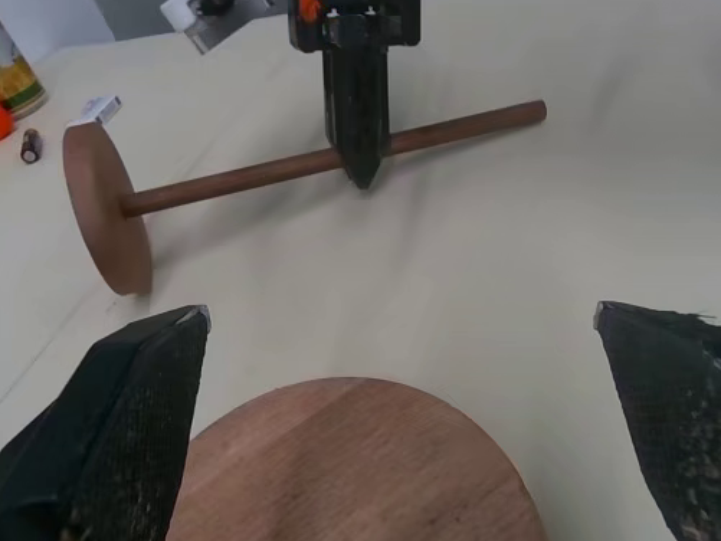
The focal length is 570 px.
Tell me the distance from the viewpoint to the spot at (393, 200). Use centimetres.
~30.2 centimetres.
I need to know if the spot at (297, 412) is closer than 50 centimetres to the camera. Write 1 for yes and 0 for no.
1
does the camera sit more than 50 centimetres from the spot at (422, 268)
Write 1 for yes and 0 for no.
0
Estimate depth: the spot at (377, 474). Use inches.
~7.1 inches.
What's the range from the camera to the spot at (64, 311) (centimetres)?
~31.4 centimetres.
